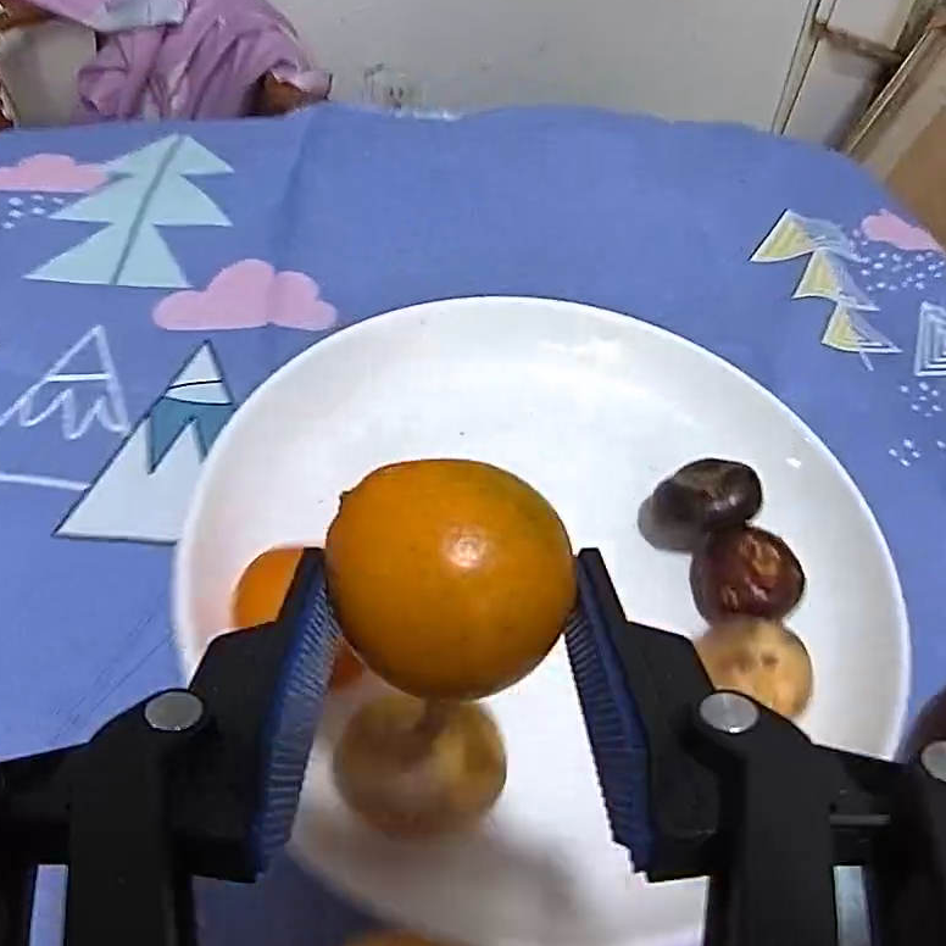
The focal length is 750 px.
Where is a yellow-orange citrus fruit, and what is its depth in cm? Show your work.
Location: (449, 565)
Edge pixels: (328, 579), (574, 579)
Apparent size = 574 - 328 = 246 px
Physical size ≈ 3.6 cm
Distance = focal length × physical size / apparent size = 750 × 3.6 / 246 = 11.0 cm
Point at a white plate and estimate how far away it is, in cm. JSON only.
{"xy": [584, 400], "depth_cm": 31.9}
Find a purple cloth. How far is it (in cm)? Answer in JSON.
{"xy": [178, 15], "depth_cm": 81.7}
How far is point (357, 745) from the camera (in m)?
0.180
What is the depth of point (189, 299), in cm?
34.7
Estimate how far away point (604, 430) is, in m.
0.315
